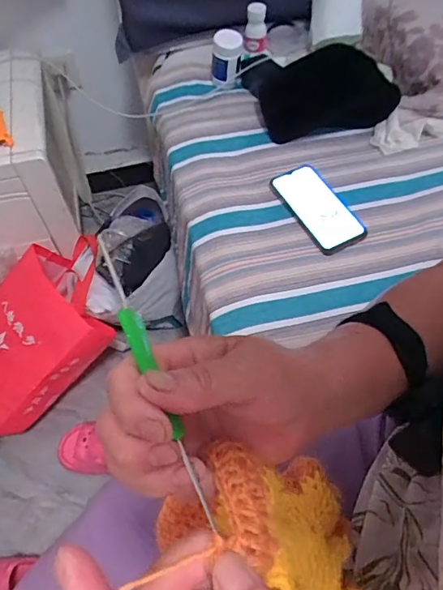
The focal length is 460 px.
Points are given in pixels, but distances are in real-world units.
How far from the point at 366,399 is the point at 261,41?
0.932 meters

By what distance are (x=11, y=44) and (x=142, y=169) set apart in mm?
470

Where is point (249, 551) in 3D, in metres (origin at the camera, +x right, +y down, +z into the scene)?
(0.011, 0.103, 0.186)

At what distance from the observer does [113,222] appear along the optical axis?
41.63 inches

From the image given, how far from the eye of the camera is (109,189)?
58.62 inches

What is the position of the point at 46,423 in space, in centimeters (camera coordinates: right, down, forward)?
(-41.1, 30.3, 109.1)

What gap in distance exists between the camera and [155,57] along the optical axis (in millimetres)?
990

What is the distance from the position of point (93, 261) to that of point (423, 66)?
75.4 centimetres

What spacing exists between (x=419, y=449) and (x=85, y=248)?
0.902m

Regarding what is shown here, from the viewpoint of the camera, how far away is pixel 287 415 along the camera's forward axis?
0.765 ft

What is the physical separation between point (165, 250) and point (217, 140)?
0.953 ft

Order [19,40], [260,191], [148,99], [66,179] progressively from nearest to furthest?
[260,191], [148,99], [19,40], [66,179]

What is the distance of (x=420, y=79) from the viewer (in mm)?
852

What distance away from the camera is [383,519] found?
388mm

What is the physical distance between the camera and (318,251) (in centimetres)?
68.7

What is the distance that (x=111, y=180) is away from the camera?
4.834 ft

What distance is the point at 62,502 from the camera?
98.7 cm

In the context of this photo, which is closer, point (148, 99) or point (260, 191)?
point (260, 191)

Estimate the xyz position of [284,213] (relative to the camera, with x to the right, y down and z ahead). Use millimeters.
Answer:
(99, -128, 730)

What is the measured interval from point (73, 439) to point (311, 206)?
712 millimetres

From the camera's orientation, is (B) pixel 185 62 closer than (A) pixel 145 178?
Yes

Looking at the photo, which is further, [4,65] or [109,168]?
[109,168]

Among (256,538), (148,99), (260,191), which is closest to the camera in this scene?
(256,538)
